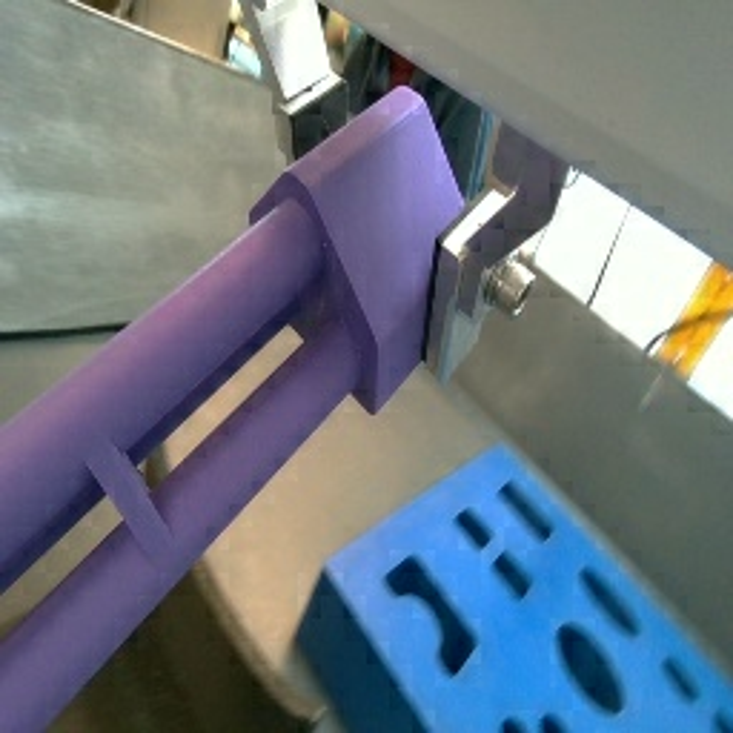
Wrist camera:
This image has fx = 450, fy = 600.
Query: Please tell me whether the spot at x=322, y=390 or the spot at x=556, y=700 is farther from the camera.
Result: spot at x=556, y=700
Query: how far away is the spot at x=731, y=519 from the camera in this shot
[mm]
Result: 420
Query: How much distance separates the camera from the spot at x=571, y=525? [mm]
Result: 362
Query: what is distance of the spot at x=156, y=58 to the camera
[mm]
Result: 416
Query: what is distance of the spot at x=293, y=47 to the camera
[mm]
Result: 192
Query: How far does the spot at x=227, y=685 lie from the point of view of this shot? [mm]
Result: 182
